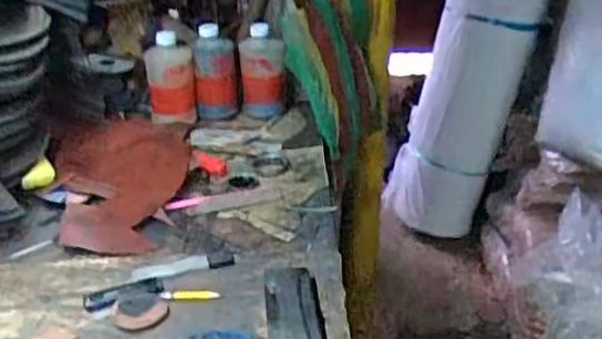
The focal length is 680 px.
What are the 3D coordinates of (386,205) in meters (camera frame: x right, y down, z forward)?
(0.288, 0.121, 2.296)

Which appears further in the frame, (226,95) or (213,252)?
(226,95)

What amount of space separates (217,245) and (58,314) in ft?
0.64

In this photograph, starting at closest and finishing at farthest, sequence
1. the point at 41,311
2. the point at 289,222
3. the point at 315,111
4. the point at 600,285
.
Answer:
the point at 41,311 → the point at 289,222 → the point at 315,111 → the point at 600,285

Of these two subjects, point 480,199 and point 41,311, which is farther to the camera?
point 480,199

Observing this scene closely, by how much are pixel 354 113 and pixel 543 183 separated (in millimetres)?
888

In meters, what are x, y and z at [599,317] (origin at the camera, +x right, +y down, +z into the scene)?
(0.663, 0.329, 1.519)

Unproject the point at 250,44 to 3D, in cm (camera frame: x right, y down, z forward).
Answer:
(-8.3, -20.5, 112.3)

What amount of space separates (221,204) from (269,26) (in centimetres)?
31.9

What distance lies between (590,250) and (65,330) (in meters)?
1.30

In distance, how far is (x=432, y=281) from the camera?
214.3 cm

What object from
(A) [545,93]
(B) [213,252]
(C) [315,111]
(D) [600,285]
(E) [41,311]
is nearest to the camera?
(E) [41,311]

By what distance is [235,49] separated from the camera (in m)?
1.13

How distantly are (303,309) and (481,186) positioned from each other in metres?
1.53

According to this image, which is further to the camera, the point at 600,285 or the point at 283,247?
the point at 600,285

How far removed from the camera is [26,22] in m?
0.86

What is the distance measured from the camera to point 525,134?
6.794ft

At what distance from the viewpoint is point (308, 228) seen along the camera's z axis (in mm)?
864

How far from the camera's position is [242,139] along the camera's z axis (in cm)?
109.0

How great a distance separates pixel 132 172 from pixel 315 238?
0.29 metres

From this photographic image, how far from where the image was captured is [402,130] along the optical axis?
7.960 ft

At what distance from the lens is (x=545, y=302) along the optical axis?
164.6 centimetres

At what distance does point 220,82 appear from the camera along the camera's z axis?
1119 millimetres
